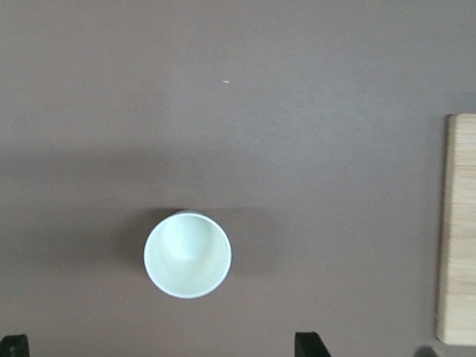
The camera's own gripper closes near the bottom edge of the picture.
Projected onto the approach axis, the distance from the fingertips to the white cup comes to 12.2 inches.
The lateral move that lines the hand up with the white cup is 0.3 inches to the right.
